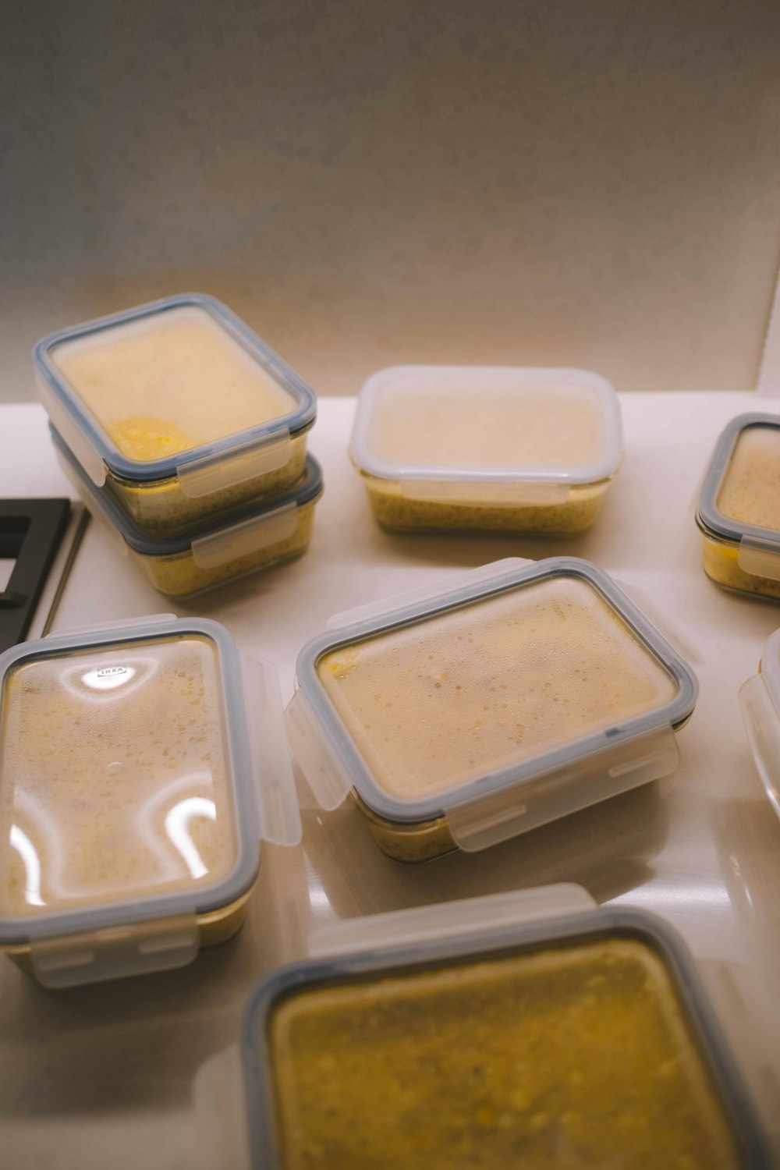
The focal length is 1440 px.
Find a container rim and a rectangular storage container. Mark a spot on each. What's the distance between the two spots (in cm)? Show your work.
Container rim: pixel (520, 767), depth ≈ 69.0 cm
Rectangular storage container: pixel (487, 708), depth ≈ 72.4 cm
Offset in the image plane ≈ 2.9 cm
Depth offset = 72.4 - 69.0 = 3.4 cm
Distance = sqrt(offset in the image plane^2 + depth offset^2) = sqrt(2.9^2 + 3.4^2) = 4.5 cm
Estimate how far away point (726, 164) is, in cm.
86.7
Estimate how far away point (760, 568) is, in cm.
81.3
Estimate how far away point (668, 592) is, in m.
0.85
